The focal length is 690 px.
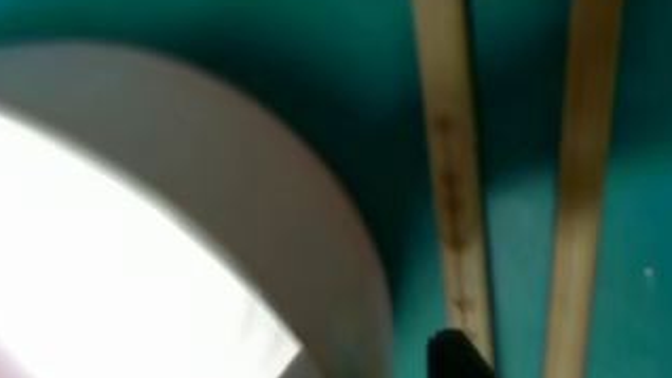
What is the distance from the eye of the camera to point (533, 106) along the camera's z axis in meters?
0.11

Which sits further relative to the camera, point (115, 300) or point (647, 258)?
point (115, 300)

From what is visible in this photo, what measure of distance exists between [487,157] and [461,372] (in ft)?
0.14

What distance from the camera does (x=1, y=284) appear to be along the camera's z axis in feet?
0.49

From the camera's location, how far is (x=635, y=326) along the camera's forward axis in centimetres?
12.2

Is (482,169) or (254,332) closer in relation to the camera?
(482,169)

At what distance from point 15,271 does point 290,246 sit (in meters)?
0.08

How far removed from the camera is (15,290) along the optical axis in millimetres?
151

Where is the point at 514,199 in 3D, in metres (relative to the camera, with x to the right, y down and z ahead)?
(0.030, 0.002, 0.116)

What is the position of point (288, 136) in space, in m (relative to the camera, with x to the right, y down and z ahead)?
(-0.008, -0.009, 0.119)

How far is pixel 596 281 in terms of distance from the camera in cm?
11.9

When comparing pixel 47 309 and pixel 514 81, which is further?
pixel 47 309

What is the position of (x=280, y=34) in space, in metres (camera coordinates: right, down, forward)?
(-0.009, -0.026, 0.112)

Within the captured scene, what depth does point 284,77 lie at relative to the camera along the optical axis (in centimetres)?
11.6

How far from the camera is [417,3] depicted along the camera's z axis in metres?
0.10

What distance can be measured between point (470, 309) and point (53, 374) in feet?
0.30

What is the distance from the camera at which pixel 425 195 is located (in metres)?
0.12

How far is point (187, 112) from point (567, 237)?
66 millimetres

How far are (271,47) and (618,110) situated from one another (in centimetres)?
5.7

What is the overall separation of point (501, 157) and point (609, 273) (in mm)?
29

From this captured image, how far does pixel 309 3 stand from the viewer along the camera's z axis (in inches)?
4.26
